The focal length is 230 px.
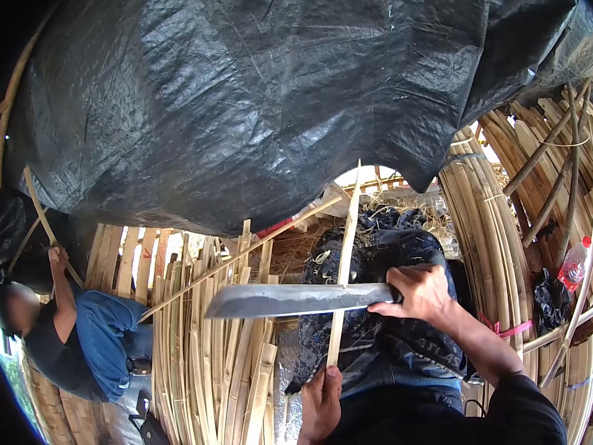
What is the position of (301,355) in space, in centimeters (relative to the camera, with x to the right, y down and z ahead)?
(0.4, 32.7, 49.2)

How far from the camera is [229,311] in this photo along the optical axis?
26.3 cm

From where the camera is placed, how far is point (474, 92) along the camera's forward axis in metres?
0.363

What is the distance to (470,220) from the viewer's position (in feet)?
1.559

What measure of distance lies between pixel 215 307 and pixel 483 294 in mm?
586

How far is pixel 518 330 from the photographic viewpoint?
0.968 ft

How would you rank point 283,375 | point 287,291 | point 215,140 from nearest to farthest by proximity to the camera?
1. point 287,291
2. point 215,140
3. point 283,375

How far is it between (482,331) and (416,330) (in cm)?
16.3

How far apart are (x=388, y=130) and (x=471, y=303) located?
0.563m

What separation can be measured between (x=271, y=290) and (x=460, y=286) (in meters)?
0.510

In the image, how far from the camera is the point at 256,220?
31.38 inches

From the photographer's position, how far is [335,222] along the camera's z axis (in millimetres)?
1174

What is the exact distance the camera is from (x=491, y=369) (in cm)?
22.4

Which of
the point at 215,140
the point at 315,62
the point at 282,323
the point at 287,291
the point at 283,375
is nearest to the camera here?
the point at 287,291

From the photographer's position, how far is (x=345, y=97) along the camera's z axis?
1.571 feet

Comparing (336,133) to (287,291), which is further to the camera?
(336,133)

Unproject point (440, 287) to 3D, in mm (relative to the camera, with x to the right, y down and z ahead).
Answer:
(221, 101, 292)

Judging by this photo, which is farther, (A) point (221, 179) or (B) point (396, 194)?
(B) point (396, 194)

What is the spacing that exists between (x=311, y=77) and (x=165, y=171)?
391 mm

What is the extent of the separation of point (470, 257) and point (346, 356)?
40.0 cm

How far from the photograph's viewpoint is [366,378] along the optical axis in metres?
0.376

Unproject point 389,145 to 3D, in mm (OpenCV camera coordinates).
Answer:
(302, -258, 678)
